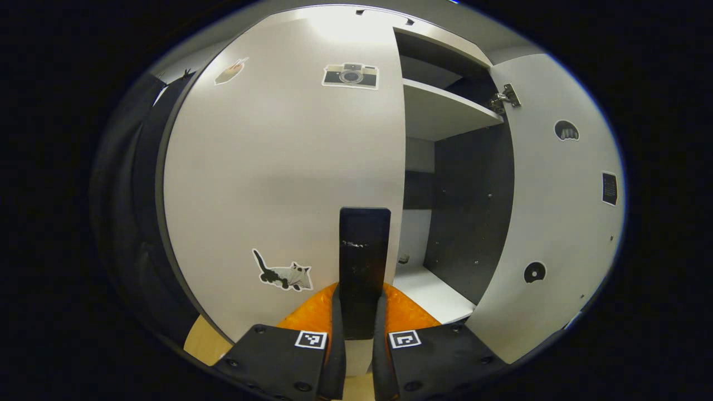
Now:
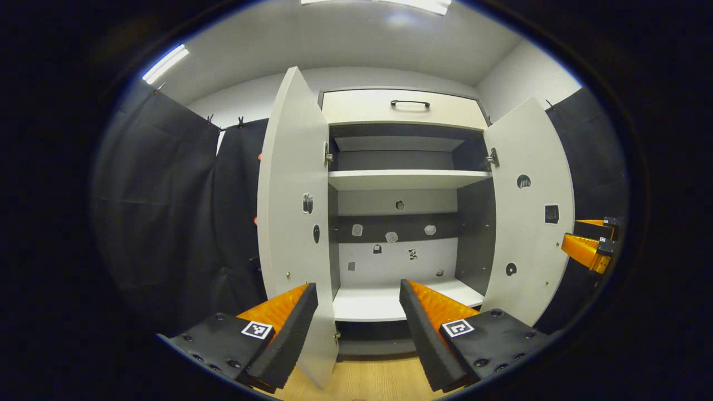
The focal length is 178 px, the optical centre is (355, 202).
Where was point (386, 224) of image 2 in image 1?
hidden
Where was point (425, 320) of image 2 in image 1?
on the gripper
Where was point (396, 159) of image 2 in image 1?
hidden
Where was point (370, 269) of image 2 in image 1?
hidden
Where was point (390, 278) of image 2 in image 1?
hidden
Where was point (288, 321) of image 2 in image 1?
on the gripper
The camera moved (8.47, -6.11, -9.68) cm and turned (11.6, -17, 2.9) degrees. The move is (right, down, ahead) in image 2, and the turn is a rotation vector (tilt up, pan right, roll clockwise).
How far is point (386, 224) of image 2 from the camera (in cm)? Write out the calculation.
In image 1: hidden, so can't triangulate
Estimated depth ≈ 64.6 cm
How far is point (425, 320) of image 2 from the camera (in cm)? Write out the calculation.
In image 1: it moves with the camera, so can't triangulate
Estimated depth ≈ 7.6 cm
